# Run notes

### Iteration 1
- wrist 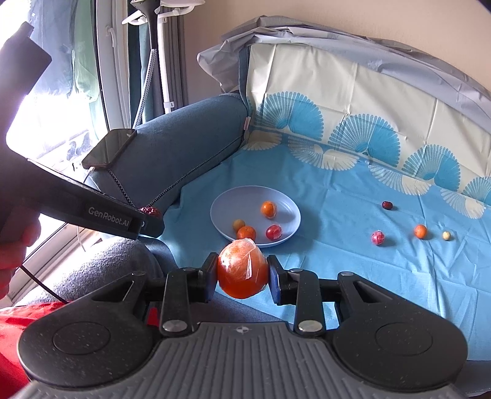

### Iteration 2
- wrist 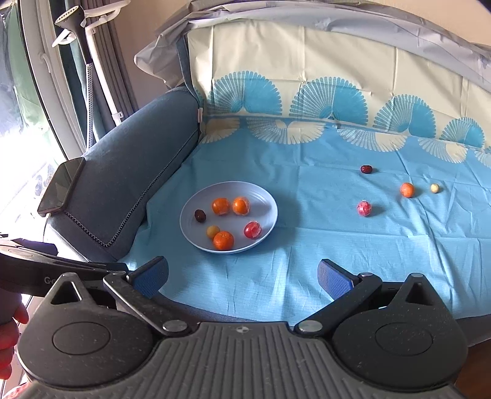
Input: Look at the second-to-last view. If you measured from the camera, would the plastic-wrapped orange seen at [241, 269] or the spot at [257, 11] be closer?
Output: It looks like the plastic-wrapped orange seen at [241, 269] is nearer.
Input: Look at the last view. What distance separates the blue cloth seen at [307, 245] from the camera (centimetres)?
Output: Approximately 40.7 centimetres.
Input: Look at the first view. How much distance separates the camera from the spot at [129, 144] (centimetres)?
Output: Around 46.0 centimetres.
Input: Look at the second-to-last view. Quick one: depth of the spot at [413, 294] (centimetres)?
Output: Around 34.0 centimetres.
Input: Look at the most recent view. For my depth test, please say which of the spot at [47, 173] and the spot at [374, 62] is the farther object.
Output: The spot at [47, 173], by depth.
